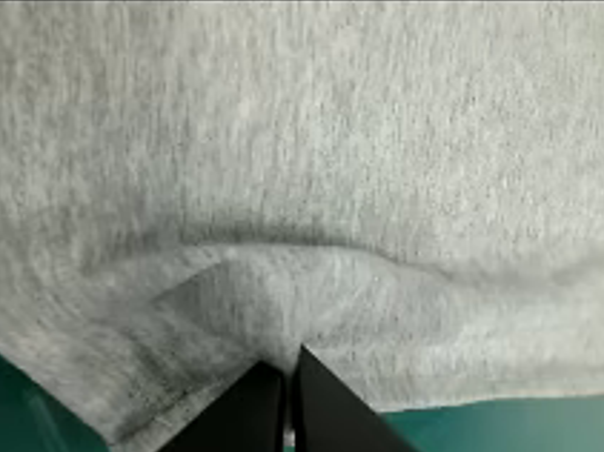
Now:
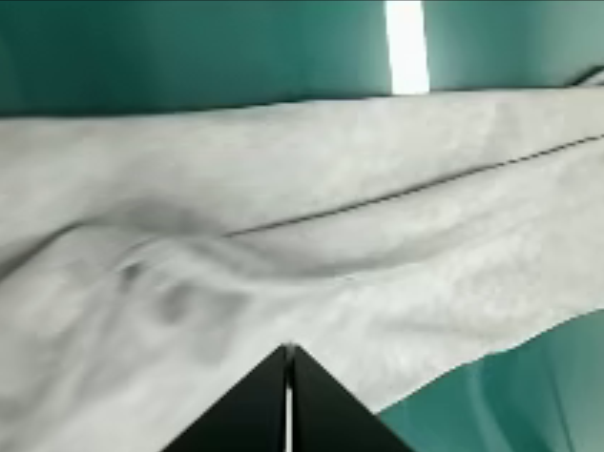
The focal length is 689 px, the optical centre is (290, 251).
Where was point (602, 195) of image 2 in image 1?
out of view
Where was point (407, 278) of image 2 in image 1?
out of view
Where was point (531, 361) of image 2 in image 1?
out of view
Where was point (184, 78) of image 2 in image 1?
out of view
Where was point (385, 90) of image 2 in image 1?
out of view
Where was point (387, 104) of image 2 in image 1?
out of view
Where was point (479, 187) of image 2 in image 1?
out of view
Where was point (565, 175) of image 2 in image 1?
out of view
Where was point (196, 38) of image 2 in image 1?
out of view
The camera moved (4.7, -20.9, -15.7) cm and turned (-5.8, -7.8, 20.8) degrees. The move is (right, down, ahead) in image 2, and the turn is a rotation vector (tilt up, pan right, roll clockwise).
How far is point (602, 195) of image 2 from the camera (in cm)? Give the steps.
Match in image 1: out of view, so can't triangulate
Estimated depth ≈ 41.5 cm
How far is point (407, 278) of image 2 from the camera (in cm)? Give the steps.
Match in image 1: out of view, so can't triangulate
Estimated depth ≈ 34.9 cm
